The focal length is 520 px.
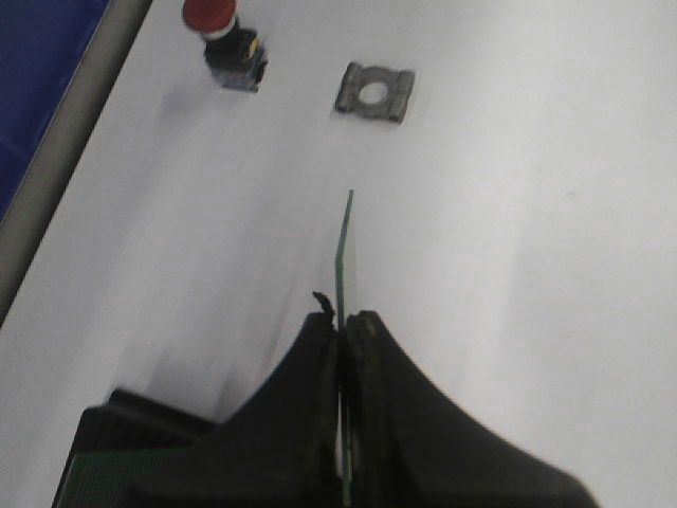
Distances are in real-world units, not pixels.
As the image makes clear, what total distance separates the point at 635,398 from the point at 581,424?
0.03 metres

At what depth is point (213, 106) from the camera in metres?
0.42

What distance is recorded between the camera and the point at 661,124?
0.35m

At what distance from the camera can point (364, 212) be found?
36.6cm

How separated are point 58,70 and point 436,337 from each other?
35.3 centimetres

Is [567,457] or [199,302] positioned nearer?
[567,457]

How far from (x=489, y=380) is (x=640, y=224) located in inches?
5.37

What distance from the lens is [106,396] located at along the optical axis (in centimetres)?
35.7

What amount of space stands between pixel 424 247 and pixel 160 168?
8.53 inches

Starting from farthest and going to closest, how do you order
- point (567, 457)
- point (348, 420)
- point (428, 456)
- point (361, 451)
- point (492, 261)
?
point (492, 261), point (567, 457), point (348, 420), point (361, 451), point (428, 456)

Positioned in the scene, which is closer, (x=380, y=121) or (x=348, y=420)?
(x=348, y=420)

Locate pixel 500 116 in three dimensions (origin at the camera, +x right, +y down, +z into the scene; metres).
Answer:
(0.115, -0.081, 0.370)

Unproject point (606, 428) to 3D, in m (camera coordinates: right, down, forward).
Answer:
(0.150, 0.111, 0.294)

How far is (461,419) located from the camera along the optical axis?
0.07 meters

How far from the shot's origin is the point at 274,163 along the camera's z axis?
1.289ft

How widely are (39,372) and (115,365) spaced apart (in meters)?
0.06

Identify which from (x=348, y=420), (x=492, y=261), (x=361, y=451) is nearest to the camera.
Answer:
(x=361, y=451)

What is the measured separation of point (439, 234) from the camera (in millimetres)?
350

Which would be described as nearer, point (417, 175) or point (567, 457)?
point (567, 457)

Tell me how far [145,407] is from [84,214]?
6.40 inches

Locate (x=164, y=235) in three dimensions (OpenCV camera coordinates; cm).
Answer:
(-13.1, 0.4, 39.0)

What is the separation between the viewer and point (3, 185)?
38.1 cm

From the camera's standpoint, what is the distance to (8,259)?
0.39 metres
